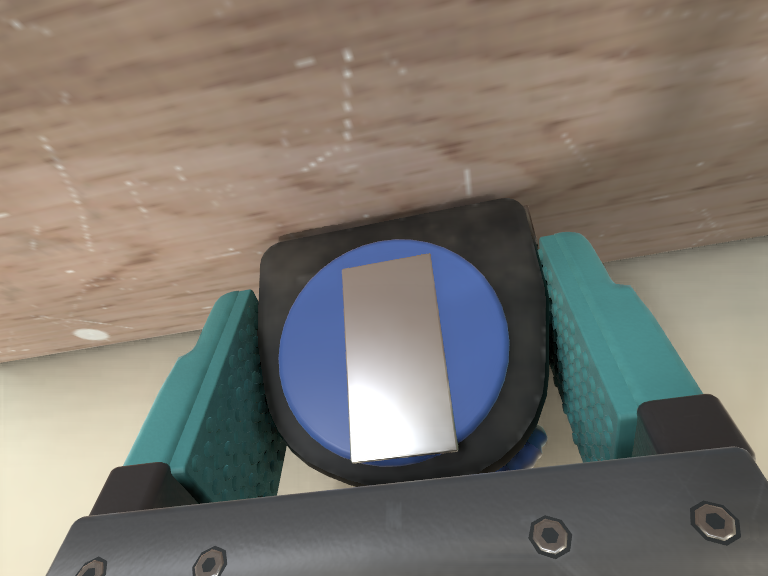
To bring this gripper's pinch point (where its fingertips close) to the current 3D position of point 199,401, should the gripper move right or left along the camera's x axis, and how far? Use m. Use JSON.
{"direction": "left", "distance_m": 0.043}

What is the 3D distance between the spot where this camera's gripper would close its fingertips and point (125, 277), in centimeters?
8.8

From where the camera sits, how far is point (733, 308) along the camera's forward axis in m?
0.151

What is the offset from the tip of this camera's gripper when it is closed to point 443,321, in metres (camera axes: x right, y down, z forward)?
(0.008, -0.001, -0.025)

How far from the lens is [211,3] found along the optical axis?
0.248 ft

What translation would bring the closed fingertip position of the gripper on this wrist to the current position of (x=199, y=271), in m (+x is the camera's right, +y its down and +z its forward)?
(-0.062, -0.013, 0.017)

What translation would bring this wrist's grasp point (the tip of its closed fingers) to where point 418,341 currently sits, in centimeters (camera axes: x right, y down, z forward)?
(0.2, 0.4, -2.6)

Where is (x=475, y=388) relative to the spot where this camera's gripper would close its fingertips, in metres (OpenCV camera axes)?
(0.013, 0.013, -0.032)

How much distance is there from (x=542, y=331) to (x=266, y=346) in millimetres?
65

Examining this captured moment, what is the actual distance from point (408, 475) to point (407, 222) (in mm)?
61

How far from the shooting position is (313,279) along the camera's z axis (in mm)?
119

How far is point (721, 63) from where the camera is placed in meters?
0.094

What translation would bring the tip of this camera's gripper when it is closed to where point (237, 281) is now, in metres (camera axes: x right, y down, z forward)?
(-0.053, -0.010, 0.025)

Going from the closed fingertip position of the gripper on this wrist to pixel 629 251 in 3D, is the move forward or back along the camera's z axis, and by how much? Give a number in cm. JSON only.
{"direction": "forward", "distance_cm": 2.8}

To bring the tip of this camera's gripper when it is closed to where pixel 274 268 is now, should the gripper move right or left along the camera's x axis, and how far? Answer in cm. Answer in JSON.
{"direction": "left", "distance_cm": 3.4}

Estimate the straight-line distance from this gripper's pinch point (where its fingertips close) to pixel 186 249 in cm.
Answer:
6.5

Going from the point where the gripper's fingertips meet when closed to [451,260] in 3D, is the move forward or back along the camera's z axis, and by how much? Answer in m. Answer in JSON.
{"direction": "back", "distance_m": 0.019}

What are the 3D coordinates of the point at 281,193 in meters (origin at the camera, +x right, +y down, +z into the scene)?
(-0.025, -0.023, 0.118)

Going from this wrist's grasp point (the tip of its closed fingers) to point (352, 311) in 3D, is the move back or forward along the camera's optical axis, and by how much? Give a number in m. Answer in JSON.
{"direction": "back", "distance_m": 0.020}

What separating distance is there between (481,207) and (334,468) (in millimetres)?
70
